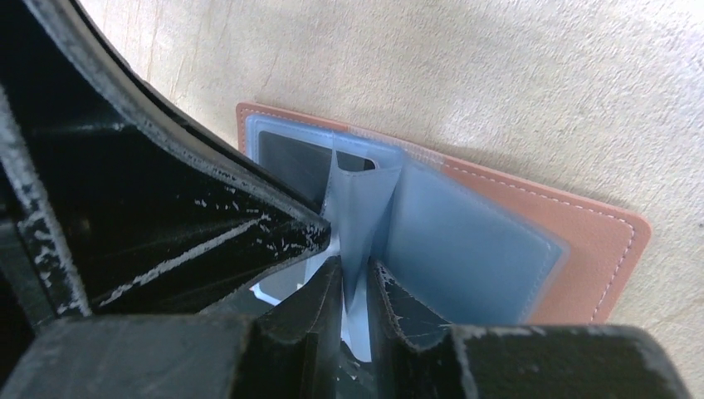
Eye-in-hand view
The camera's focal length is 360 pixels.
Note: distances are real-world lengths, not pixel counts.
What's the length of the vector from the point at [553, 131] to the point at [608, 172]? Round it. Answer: 2 centimetres
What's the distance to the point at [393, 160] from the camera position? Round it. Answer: 13 centimetres
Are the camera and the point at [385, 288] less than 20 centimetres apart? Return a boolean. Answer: True
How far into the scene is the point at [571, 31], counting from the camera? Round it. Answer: 9 centimetres
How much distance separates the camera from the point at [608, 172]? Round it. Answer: 10 centimetres
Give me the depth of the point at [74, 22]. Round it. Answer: 6 centimetres
